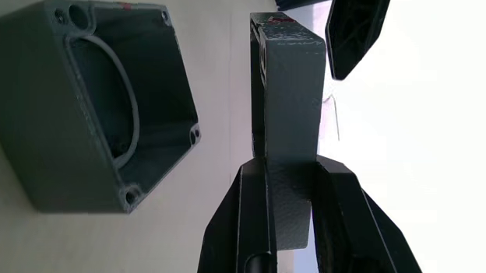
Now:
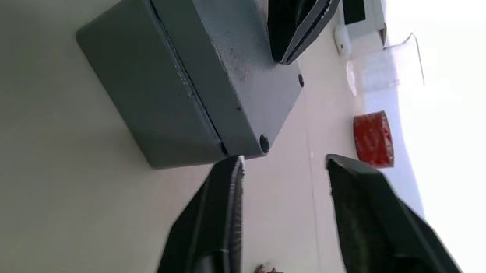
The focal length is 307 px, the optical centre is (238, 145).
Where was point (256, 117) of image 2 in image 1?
moved
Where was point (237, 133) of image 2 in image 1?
moved
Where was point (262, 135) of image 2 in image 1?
moved
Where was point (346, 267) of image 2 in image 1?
on the gripper
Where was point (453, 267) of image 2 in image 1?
on the gripper
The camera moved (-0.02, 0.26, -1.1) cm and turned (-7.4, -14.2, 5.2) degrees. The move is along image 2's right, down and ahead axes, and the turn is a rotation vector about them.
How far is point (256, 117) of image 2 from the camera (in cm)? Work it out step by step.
Same point in image 1: it moved, so can't triangulate
Depth by eye ≈ 11.4 cm
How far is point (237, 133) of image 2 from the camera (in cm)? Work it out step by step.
Same point in image 1: it moved, so can't triangulate
Depth by eye ≈ 11.2 cm
